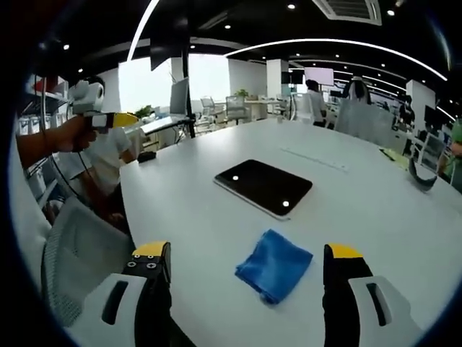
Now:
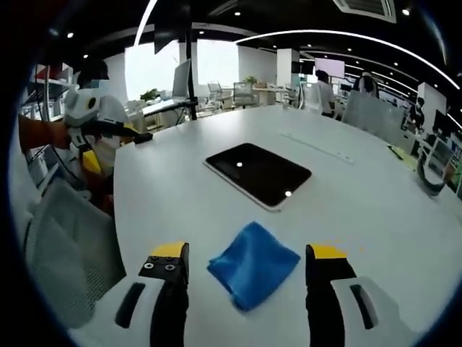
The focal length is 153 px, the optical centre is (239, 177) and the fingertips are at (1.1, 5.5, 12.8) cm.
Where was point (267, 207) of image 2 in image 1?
[277, 216]
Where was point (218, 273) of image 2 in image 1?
[246, 277]
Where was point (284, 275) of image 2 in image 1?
[302, 272]
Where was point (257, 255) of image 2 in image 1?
[279, 259]
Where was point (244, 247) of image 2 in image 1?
[266, 253]
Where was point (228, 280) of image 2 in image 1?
[256, 282]
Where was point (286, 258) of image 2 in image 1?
[301, 258]
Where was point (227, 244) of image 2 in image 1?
[249, 252]
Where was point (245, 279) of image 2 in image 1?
[271, 279]
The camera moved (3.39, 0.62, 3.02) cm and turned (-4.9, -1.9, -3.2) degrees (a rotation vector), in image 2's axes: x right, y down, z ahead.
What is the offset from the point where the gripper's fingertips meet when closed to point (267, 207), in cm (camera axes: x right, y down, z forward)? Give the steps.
Same point in image 1: (277, 216)
Lens distortion: too large to triangulate
Depth ≈ 25.7 cm
Right of the camera ≈ 4.8 cm
Down from the camera ≈ 5.2 cm
From the fingertips = (right, down, depth) − fingertips = (4.8, 5.2, 25.7) − (1.1, 5.5, 12.8) = (3.7, -0.3, 12.9) cm
Between the fingers? no
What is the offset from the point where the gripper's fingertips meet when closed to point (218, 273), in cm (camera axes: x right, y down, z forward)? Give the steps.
Same point in image 1: (246, 277)
Lens distortion: too large to triangulate
Depth ≈ 16.0 cm
Right of the camera ≈ -2.6 cm
Down from the camera ≈ 11.9 cm
From the fingertips = (right, down, depth) − fingertips = (-2.6, 11.9, 16.0) − (1.1, 5.5, 12.8) = (-3.7, 6.4, 3.2) cm
Between the fingers? no
